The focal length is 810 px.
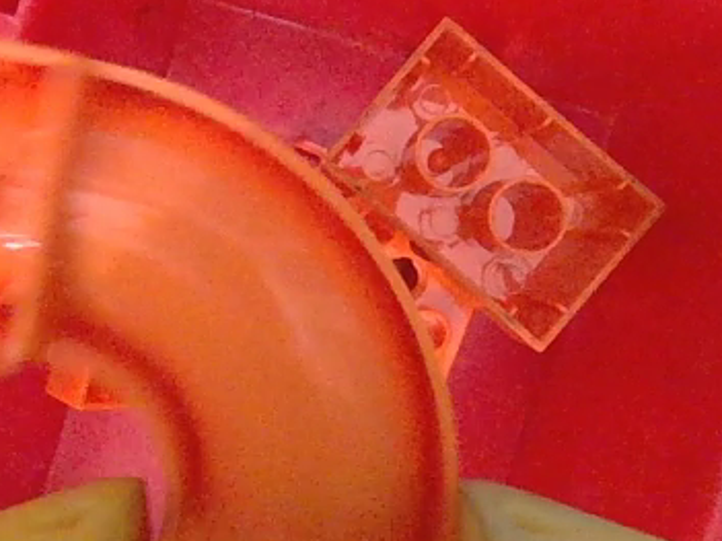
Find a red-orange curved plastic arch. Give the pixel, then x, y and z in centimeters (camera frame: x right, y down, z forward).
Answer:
(233, 293), at (-1.2, 0.2, 7.8)

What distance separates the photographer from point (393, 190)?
0.450 feet

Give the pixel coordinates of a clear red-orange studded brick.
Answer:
[500, 200]

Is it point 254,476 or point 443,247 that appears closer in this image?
point 254,476

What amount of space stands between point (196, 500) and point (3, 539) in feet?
0.061

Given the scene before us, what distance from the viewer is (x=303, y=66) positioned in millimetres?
172

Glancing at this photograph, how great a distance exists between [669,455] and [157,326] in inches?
3.17

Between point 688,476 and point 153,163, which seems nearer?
point 153,163

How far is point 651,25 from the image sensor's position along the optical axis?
11.8 cm

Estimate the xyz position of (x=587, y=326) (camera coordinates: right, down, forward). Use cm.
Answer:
(4.3, 1.1, 16.1)

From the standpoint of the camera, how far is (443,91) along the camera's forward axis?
0.446 feet

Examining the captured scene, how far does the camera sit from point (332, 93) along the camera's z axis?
173mm

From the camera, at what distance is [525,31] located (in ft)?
0.440

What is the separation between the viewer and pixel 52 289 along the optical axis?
0.077 m

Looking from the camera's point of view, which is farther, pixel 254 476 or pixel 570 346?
pixel 570 346

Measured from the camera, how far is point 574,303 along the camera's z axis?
0.440 feet

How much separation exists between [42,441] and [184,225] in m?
0.105

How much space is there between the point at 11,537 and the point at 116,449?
0.341 feet

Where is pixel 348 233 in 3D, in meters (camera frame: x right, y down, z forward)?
(-0.001, -0.004, 0.078)
